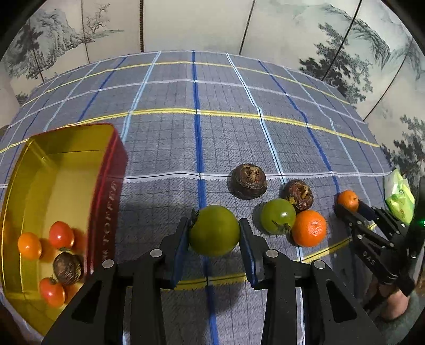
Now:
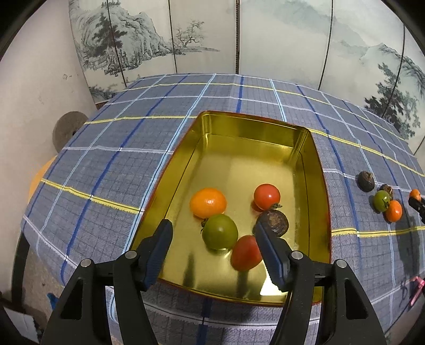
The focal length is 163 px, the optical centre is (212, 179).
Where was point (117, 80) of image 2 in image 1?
[37, 82]
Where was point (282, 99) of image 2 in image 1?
[154, 74]
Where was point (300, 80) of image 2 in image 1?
[215, 45]
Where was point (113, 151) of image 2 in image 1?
[3, 189]
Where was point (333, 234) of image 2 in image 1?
hidden
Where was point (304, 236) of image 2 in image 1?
hidden
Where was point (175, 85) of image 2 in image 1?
[57, 89]
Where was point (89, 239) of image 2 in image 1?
out of view
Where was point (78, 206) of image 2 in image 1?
out of view
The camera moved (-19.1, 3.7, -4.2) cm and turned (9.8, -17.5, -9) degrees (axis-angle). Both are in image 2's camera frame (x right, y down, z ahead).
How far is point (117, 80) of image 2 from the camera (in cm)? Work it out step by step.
Same point in image 1: (37, 82)
Lens distortion: too large to triangulate
Estimated depth: about 104.4 cm
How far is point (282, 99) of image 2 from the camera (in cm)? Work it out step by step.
Same point in image 1: (154, 74)
Lens distortion: too large to triangulate
Estimated depth: about 38.1 cm
